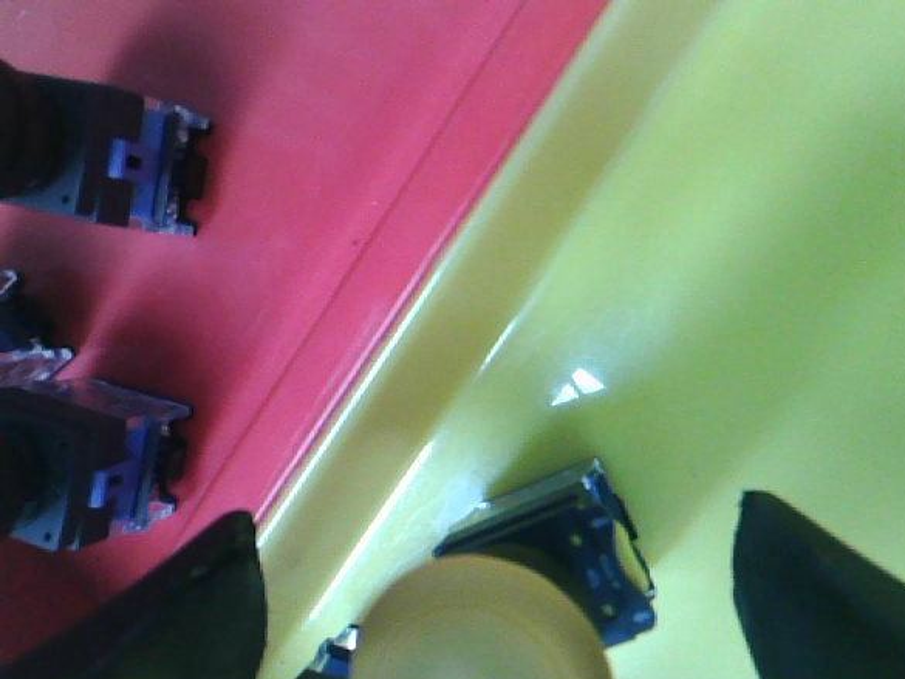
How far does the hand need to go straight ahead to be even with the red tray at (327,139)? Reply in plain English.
The fingertips would draw level with the red tray at (327,139) after a forward move of 8.9 cm.

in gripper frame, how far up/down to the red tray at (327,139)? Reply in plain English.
For the arm to point straight at the red tray at (327,139), its up/down shift in gripper coordinates is 5.5 cm up.

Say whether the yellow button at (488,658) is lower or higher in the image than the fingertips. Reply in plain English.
In the image, the yellow button at (488,658) appears lower than the fingertips.

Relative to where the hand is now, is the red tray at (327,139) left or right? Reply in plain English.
To line up with the red tray at (327,139), the gripper must shift left.

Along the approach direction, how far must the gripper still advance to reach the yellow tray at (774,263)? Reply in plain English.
Ignoring sideways offset, the yellow tray at (774,263) is ahead of the fingertips along the gripper's axis by 5.7 cm.

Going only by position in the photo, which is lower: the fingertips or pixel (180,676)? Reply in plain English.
Pixel (180,676) is lower in the photo.

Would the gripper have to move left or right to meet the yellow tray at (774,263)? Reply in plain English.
The side of the gripper that the yellow tray at (774,263) is on is the right.

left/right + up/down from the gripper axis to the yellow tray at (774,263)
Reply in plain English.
The sideways and vertical offset from the gripper's axis to the yellow tray at (774,263) is 5.8 cm to the right and 3.3 cm up.

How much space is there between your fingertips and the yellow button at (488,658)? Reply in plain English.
Measured at the fingertips, my distance to the yellow button at (488,658) is 2.2 cm.

